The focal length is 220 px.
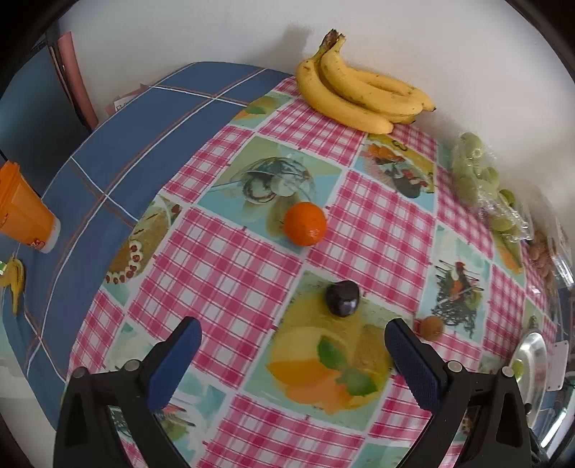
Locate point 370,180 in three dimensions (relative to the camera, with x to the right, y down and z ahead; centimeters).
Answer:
(9.3, -8.5, 23.8)

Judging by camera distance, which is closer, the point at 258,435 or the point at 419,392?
the point at 419,392

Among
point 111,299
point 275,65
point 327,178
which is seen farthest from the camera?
point 275,65

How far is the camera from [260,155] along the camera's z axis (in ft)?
0.775

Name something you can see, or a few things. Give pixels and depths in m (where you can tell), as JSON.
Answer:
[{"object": "brown longan", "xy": [432, 327], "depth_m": 0.166}, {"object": "orange cup", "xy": [25, 212]}, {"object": "dark cherry", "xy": [342, 298], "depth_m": 0.165}, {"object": "banana peel", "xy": [14, 281]}]

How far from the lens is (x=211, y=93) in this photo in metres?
0.289

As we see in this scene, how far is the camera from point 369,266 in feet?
0.665

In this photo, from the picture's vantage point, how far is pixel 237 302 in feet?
0.590

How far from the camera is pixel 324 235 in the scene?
0.689 ft

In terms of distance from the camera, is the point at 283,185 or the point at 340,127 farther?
the point at 340,127

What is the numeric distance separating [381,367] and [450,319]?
0.102 metres

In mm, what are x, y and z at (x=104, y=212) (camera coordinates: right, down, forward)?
(-227, -50, 194)

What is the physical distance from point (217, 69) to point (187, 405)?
22.00 inches

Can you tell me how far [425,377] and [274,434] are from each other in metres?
0.145

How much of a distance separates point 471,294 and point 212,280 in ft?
0.965

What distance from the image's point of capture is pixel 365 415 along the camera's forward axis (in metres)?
0.151

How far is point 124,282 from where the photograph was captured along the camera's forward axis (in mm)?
171

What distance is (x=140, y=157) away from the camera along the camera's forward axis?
227 millimetres
